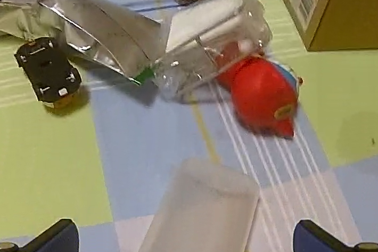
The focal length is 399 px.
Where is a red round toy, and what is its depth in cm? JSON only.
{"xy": [259, 97], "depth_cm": 23.7}
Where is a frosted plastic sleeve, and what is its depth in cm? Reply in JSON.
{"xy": [198, 243], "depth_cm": 22.5}
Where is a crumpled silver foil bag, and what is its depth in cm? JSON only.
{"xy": [71, 20], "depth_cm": 24.4}
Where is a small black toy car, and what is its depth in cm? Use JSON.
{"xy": [48, 73], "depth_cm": 25.9}
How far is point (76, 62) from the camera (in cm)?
28.9
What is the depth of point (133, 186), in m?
0.24
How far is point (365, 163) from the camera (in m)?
0.26
